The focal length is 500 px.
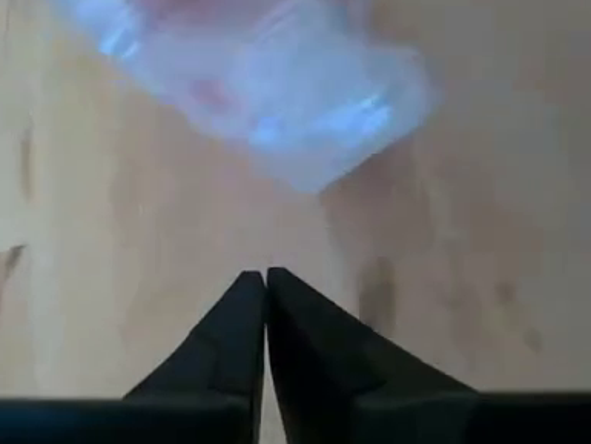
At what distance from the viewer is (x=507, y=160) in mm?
196

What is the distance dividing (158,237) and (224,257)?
32 millimetres

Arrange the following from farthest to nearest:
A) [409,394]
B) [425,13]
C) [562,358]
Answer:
[425,13]
[562,358]
[409,394]

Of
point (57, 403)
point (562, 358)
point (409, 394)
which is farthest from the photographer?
point (562, 358)

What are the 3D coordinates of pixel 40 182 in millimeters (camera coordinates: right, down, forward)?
(-124, -19, 227)

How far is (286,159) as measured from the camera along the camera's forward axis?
0.209m

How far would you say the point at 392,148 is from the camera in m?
0.205

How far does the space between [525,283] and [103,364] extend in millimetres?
158

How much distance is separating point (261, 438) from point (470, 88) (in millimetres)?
155

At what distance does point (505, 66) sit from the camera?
0.686 ft

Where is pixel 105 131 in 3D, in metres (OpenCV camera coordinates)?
(-0.092, -0.044, 0.231)

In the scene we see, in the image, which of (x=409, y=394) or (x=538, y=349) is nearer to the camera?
(x=409, y=394)

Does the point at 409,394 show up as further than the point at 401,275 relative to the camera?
No

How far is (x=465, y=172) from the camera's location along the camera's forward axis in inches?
7.76

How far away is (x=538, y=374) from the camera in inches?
6.73

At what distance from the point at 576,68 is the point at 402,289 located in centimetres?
10.8

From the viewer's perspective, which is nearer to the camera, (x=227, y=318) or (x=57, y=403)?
(x=57, y=403)

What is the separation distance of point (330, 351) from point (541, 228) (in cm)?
14.2

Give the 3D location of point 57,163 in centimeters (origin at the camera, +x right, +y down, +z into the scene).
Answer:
(-11.6, -2.9, 22.9)

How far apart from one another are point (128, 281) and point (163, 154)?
60 mm

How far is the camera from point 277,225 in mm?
202

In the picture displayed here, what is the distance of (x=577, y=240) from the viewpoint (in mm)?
183

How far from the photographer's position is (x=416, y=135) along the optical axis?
0.673 ft
